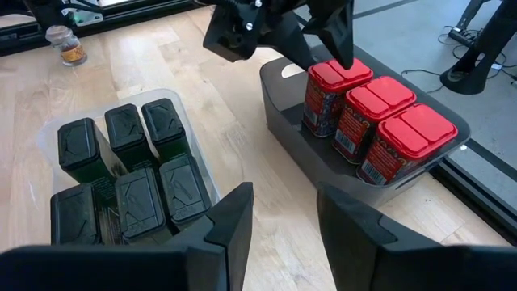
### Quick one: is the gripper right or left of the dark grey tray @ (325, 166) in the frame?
left

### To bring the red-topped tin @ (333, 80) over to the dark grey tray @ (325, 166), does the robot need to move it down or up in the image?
down

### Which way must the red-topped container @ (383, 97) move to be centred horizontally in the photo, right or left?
left

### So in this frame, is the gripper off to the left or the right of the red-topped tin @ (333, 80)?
left

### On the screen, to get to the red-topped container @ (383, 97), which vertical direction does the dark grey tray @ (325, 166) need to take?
up

